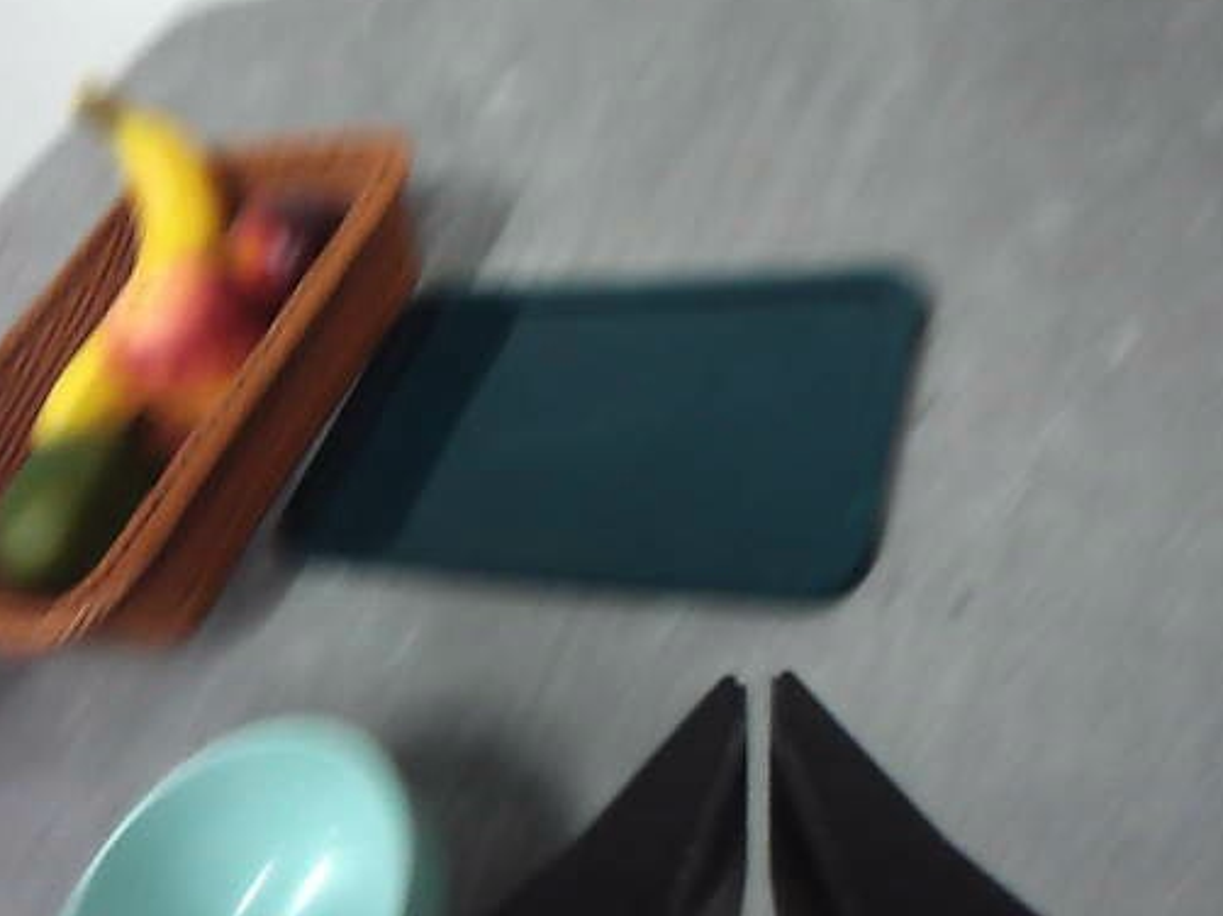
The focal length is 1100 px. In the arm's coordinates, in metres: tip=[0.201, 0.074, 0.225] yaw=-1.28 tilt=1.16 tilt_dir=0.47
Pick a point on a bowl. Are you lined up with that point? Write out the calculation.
Bowl: pixel (225, 875)
Going straight down, the gripper lands: below the image
Gap right in the image ≈ -0.251 m
Gap up in the image ≈ 0.081 m
Image right, in the arm's axes = (cos(yaw), sin(yaw)) = (cos(-1.28), sin(-1.28)) = (0.287, -0.958)
Image up, in the arm's axes = (-sin(yaw), cos(yaw)) = (0.958, 0.287)
Move = gap right × image right + gap up × image up = -0.251 × (0.287, -0.958) + 0.081 × (0.958, 0.287) = (0.006, 0.264) m
Target = tip + move = (0.201, 0.074) + (0.006, 0.264) = (0.207, 0.338) m
Length of the move = √(0.006² + 0.264²) = 0.264 m
Lined up (within 0.02 m)? 0.264 ≥ 0.02, so no
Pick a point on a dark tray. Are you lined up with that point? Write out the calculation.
Dark tray: pixel (615, 464)
Going straight down, the gripper lands: below the image
Gap right in the image ≈ -0.131 m
Gap up in the image ≈ 0.235 m
Image right, in the arm's axes = (cos(yaw), sin(yaw)) = (cos(-1.28), sin(-1.28)) = (0.287, -0.958)
Image up, in the arm's axes = (-sin(yaw), cos(yaw)) = (0.958, 0.287)
Move = gap right × image right + gap up × image up = -0.131 × (0.287, -0.958) + 0.235 × (0.958, 0.287) = (0.188, 0.193) m
Target = tip + move = (0.201, 0.074) + (0.188, 0.193) = (0.389, 0.267) m
Length of the move = √(0.188² + 0.193²) = 0.269 m
Lined up (within 0.02 m)? 0.269 ≥ 0.02, so no
